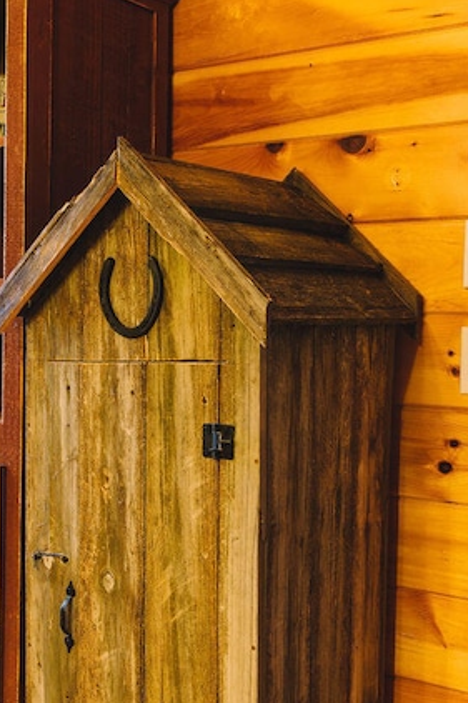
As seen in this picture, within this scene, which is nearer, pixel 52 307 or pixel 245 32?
pixel 52 307

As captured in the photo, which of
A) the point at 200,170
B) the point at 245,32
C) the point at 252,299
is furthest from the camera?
the point at 245,32

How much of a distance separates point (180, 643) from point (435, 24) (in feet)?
3.76

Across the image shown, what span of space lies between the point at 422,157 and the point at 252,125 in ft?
1.22

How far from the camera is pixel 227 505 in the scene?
5.08ft

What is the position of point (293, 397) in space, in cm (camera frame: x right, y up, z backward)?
(9, -7, -157)

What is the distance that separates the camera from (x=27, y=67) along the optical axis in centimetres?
183

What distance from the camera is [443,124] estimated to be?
188cm

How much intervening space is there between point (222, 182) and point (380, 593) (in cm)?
77

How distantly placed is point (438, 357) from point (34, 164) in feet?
2.61

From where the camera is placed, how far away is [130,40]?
6.88ft

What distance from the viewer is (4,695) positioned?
1853 millimetres

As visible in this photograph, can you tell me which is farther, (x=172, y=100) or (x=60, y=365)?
(x=172, y=100)

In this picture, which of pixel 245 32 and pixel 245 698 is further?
pixel 245 32

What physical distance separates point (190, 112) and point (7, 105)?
1.53ft

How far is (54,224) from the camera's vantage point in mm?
1676

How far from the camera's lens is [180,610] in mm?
1608

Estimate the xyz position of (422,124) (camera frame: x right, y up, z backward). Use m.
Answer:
(0.33, 0.40, -1.90)

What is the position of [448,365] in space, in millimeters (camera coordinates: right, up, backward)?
(372, -25, -1876)

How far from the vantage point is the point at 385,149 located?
6.35 ft

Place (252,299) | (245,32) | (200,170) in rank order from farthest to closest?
(245,32) > (200,170) > (252,299)

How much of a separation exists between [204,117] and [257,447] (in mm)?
913

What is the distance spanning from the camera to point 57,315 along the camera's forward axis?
5.73 ft
